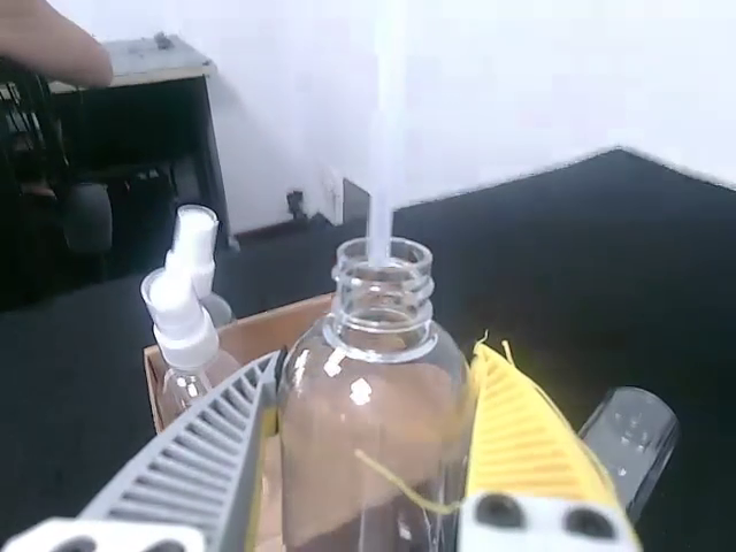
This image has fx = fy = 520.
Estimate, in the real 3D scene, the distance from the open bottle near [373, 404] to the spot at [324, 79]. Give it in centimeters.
They're about 151.9 centimeters apart.
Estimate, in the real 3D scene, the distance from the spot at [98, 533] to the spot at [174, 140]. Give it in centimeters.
They're about 170.7 centimeters apart.
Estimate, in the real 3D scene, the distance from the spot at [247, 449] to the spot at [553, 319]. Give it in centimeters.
They're about 39.3 centimeters apart.
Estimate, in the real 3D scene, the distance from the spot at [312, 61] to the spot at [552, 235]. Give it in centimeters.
They're about 117.5 centimeters apart.
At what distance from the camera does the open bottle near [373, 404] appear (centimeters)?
It's about 10.6 centimeters away.
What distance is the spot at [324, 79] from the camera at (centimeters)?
I'd say 150.8 centimeters.
